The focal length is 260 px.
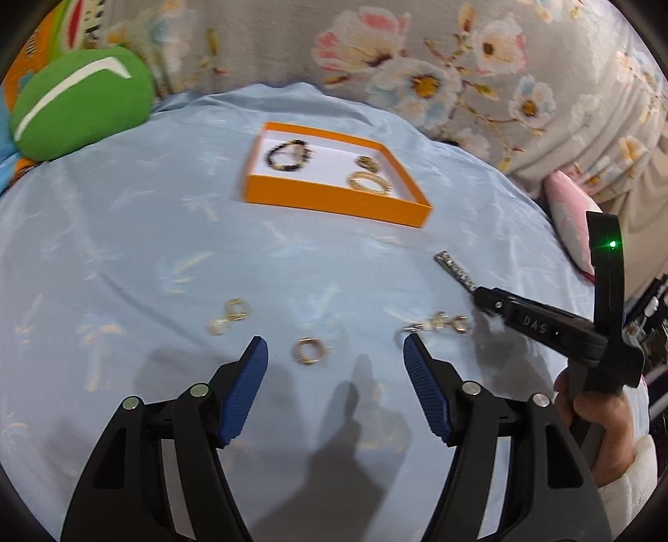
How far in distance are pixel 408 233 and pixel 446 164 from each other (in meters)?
0.303

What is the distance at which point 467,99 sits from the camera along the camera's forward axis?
1.507 ft

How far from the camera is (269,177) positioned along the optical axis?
22.5cm

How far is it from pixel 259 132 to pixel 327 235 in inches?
11.08

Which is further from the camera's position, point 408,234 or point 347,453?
point 408,234

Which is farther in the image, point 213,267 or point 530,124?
point 530,124

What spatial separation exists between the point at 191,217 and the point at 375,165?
28.7 centimetres

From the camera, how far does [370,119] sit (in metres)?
0.455

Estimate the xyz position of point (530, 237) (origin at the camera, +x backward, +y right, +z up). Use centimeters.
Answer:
(-43.8, 42.6, 7.3)

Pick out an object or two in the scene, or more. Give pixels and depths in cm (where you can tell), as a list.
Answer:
- tray (334, 201): 25.6 cm
- gold hoop earring (309, 352)
- pearl earring (229, 316): 15.1 cm
- green cushion (79, 100)

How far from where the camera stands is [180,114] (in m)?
0.354

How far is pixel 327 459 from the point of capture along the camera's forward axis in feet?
0.353

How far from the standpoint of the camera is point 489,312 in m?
0.224

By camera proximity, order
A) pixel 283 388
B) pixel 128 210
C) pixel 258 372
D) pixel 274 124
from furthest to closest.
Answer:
pixel 274 124 > pixel 128 210 > pixel 283 388 > pixel 258 372

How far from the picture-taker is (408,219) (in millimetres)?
285

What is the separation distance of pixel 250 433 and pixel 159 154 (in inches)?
13.78

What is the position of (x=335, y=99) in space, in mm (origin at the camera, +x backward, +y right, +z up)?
(-432, 2, 344)

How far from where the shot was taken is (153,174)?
23.4cm
